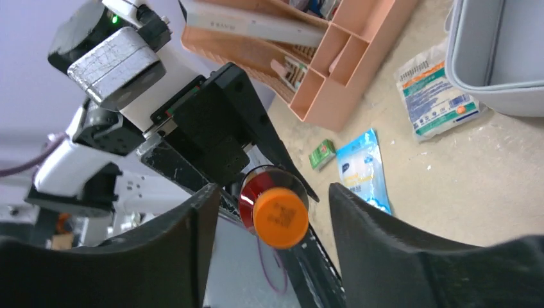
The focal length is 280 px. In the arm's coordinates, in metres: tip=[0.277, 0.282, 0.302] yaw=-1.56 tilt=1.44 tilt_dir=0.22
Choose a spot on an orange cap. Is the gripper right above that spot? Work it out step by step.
Orange cap: at (280, 212)
Going straight down, the gripper lands at: (274, 186)
Offset right in the picture ≈ 0.008 m
Offset up in the picture ≈ -0.015 m
Picture right, in the arm's axes = (cos(yaw), sin(yaw)) = (cos(-1.56), sin(-1.56)) = (0.011, -1.000)
Picture up, in the arm's axes = (-sin(yaw), cos(yaw)) = (1.000, 0.011)
Move = offset right × picture right + offset up × picture up = 0.008 × (0.011, -1.000) + (-0.015) × (1.000, 0.011) = (-0.015, -0.008) m
New position = tip + move = (0.277, 0.282) + (-0.015, -0.008) = (0.262, 0.274) m
Distance to move = √((-0.015)² + (-0.008)²) = 0.017 m
Lined up (within 0.02 m)? 0.017 < 0.02, so yes
